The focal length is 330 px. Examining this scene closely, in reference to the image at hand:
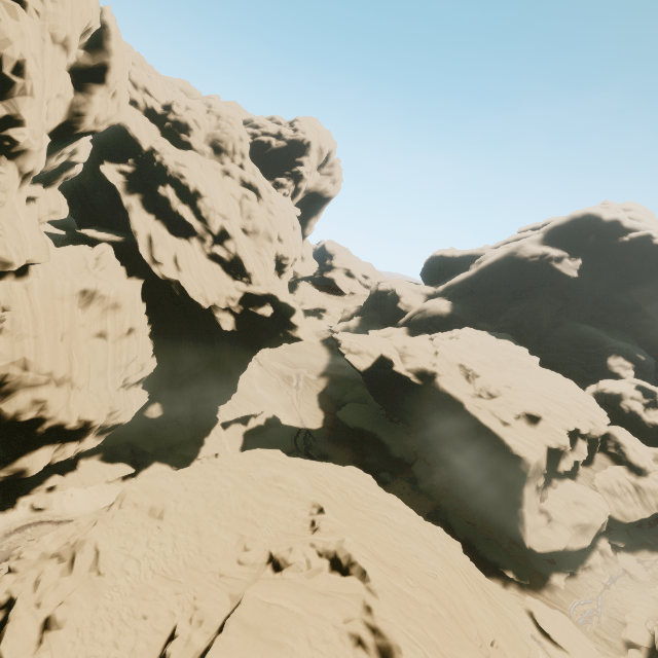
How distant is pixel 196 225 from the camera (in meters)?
40.3

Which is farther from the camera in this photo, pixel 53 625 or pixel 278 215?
pixel 278 215

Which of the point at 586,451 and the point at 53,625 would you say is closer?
the point at 53,625

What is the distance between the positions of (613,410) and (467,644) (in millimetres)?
49700

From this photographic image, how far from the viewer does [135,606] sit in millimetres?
14969

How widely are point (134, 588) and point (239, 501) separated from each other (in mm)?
6662

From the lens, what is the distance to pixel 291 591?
1409 cm

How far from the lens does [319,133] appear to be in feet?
228

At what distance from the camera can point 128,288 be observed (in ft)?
98.7

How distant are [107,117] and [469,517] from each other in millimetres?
52471

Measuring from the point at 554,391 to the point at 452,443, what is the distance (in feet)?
53.6

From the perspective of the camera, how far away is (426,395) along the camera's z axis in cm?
4331

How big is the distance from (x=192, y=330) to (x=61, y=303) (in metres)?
16.0

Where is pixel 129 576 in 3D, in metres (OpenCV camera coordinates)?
(-9.88, 12.21, 16.25)

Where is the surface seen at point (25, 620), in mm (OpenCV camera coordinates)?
(-13577, 13026, 14703)

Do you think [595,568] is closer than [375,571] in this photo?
No

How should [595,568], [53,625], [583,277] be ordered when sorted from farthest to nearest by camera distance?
[583,277] > [595,568] > [53,625]

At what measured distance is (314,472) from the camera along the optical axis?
27.9 m

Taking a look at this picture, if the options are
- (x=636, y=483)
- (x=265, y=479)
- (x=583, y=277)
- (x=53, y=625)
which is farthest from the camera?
(x=583, y=277)

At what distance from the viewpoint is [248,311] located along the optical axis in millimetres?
41000

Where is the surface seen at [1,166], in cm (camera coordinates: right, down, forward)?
(-2051, -1021, 2061)

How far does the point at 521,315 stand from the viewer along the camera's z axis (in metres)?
63.6

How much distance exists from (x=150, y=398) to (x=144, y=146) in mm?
31889
